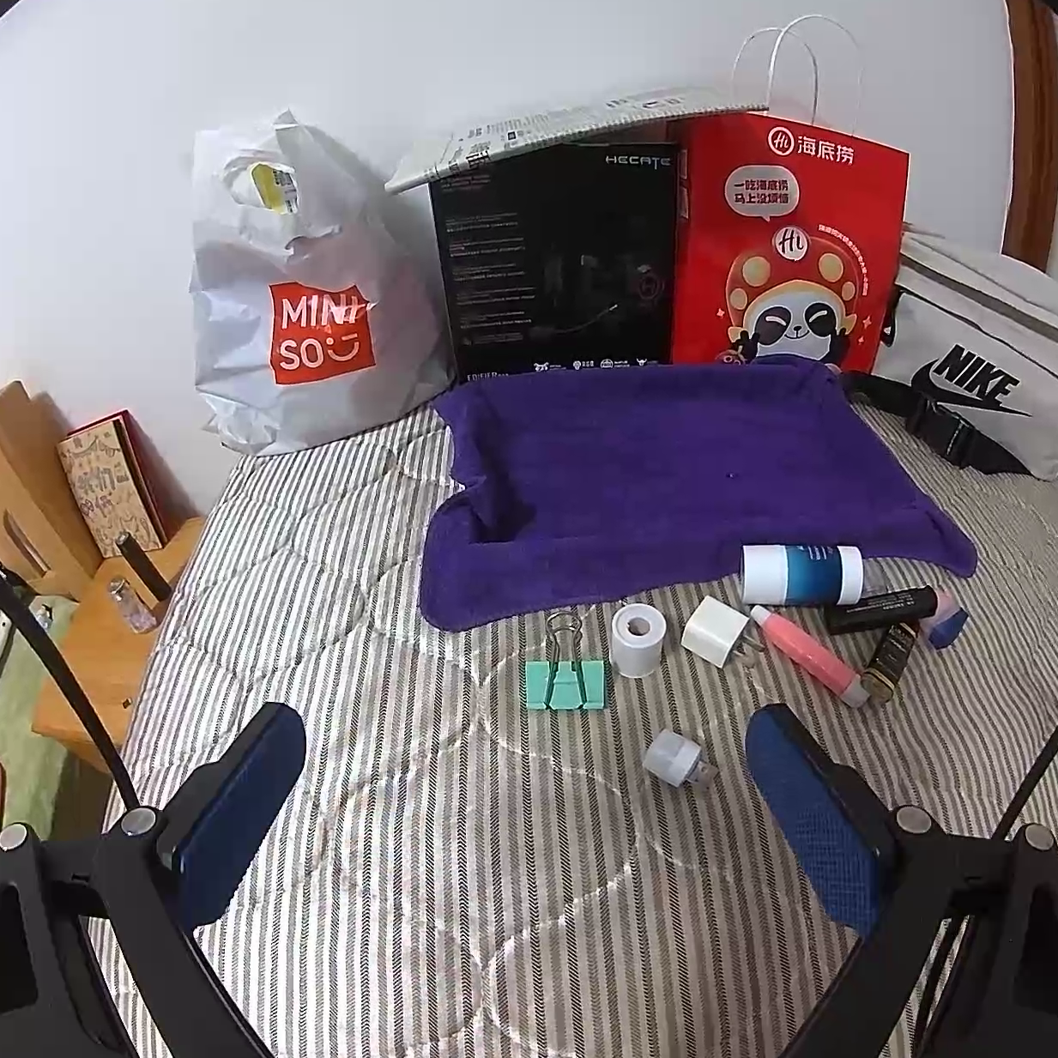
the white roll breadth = 2.9 centimeters.
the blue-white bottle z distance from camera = 27.6 centimeters.
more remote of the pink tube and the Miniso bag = The Miniso bag.
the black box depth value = 40.5 centimeters.
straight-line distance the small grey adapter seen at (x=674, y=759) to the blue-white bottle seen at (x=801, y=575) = 13.4 centimeters.
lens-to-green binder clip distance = 27.6 centimeters.
